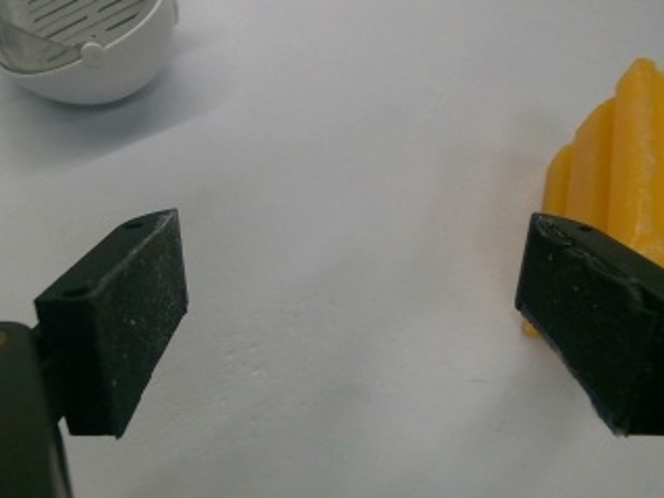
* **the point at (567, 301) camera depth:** 0.09 meters.
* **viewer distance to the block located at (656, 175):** 0.15 meters.
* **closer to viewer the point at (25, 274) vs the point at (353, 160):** The point at (25, 274).
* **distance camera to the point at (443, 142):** 0.25 meters.
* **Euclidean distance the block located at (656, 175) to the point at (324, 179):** 0.14 meters.
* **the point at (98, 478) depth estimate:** 0.15 meters.
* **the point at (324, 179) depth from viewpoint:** 0.23 meters.
